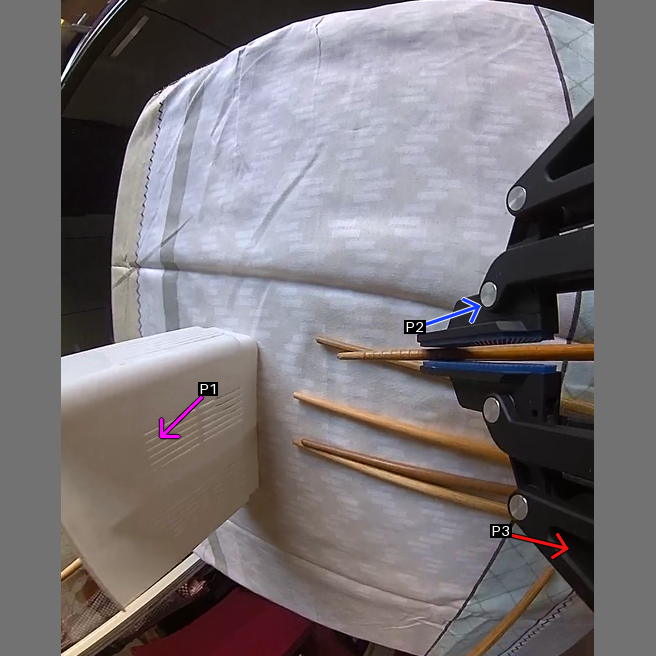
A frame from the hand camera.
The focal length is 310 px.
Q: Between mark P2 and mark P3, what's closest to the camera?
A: Mark P3
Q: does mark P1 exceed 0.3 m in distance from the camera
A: No
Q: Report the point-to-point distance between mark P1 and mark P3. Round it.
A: 0.16 m
